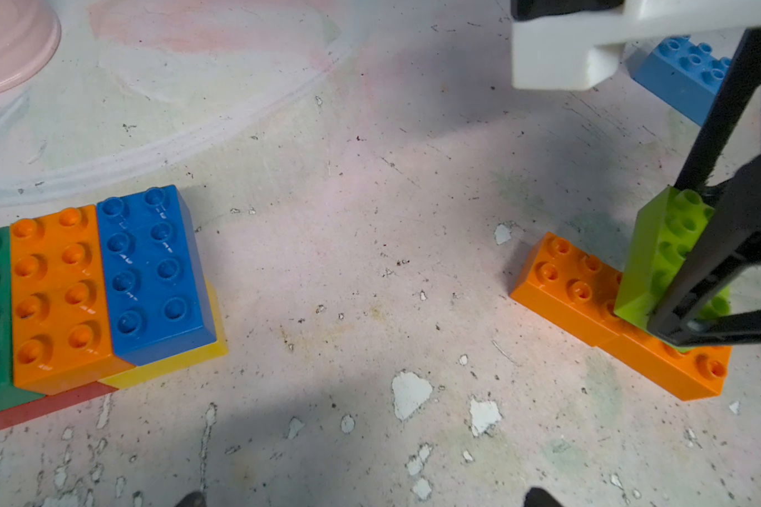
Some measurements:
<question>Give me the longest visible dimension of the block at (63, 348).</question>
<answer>0.064 m</answer>
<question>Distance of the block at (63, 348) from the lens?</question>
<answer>0.133 m</answer>
